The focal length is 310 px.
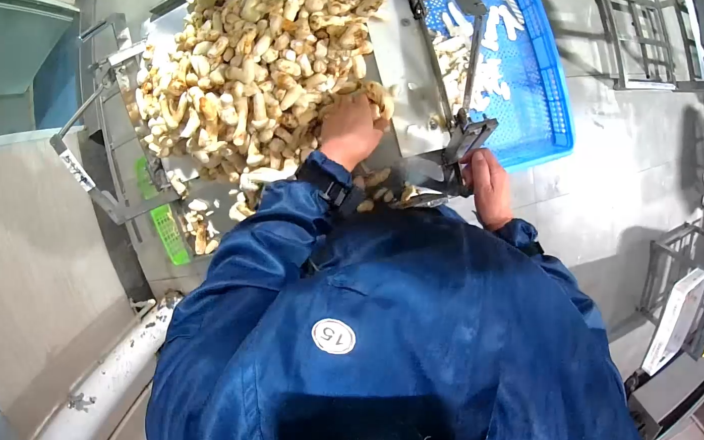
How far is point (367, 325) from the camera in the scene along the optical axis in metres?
0.222

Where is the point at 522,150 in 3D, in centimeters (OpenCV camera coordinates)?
(47.8, -18.9, 76.1)

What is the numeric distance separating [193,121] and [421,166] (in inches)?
16.20

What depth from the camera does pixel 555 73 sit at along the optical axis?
24.56 inches

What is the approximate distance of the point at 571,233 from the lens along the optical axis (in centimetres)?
136.9

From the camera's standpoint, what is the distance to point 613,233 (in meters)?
1.400

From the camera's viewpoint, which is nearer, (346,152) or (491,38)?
(346,152)

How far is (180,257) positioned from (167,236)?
0.075 meters

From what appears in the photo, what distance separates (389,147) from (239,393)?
47.7cm

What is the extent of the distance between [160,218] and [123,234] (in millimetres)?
971

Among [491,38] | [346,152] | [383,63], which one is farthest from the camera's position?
[491,38]

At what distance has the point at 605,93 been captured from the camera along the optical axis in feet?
3.695

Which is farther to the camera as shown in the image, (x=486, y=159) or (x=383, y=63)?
(x=383, y=63)

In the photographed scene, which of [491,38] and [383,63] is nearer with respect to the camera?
[383,63]

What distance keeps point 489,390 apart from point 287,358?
138mm

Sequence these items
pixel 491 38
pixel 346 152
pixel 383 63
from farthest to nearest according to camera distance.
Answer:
pixel 491 38
pixel 383 63
pixel 346 152

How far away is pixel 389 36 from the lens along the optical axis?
19.00 inches

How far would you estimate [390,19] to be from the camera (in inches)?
18.50

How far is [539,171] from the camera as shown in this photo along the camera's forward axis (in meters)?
1.275

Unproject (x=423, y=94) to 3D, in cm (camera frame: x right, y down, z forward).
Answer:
(12.8, -22.4, 51.4)

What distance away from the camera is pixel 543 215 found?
4.505 ft

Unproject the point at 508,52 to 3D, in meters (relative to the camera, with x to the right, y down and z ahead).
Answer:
(0.430, -0.458, 0.687)

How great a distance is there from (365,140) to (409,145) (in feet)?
0.420
